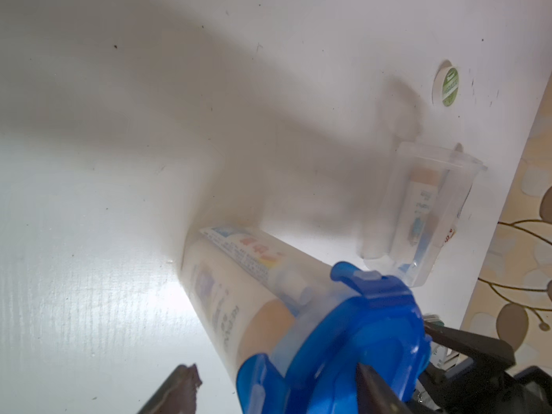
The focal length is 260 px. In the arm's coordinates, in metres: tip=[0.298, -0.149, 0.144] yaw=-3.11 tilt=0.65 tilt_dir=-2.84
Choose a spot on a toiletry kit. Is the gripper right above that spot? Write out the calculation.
Toiletry kit: at (225, 288)
Where the gripper would land: (274, 377)
Error right in the picture ≈ 0.007 m (measured in the arm's xy plane; from this camera angle, the point appears left of the landing spot)
Error up in the picture ≈ 0.007 m
Picture right, in the arm's axes = (cos(yaw), sin(yaw)) = (cos(-3.11), sin(-3.11)) = (-1.000, -0.032)
Picture up, in the arm's axes = (-sin(yaw), cos(yaw)) = (0.032, -1.000)
Move = error right · picture right + error up · picture up = 0.007 · (-1.000, -0.032) + 0.007 · (0.032, -1.000) = (-0.007, -0.007) m
New position = tip + move = (0.298, -0.149) + (-0.007, -0.007) = (0.291, -0.156) m
Length of the move = √((-0.007)² + (-0.007)²) = 0.010 m
Lined up (within 0.02 m)? 0.010 < 0.02, so yes
